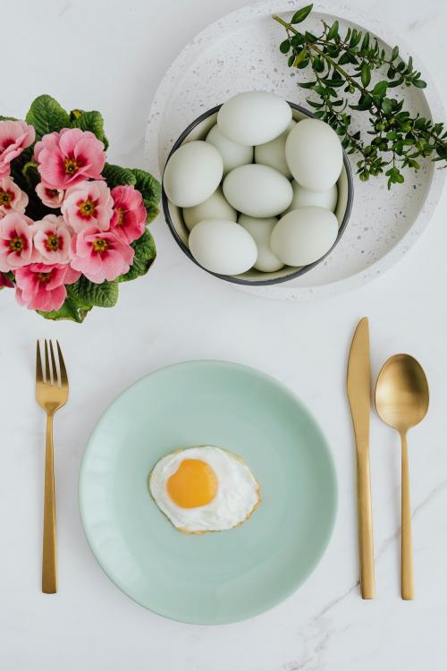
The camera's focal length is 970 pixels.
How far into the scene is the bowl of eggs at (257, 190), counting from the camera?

~72 cm

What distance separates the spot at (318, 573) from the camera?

~82 cm

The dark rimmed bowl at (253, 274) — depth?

~75 cm

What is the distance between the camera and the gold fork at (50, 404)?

~82 cm

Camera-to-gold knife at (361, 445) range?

~81 cm

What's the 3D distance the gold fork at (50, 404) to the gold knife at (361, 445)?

~26 cm

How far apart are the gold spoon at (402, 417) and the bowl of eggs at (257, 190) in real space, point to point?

~23 cm

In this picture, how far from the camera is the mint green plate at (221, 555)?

~81 cm

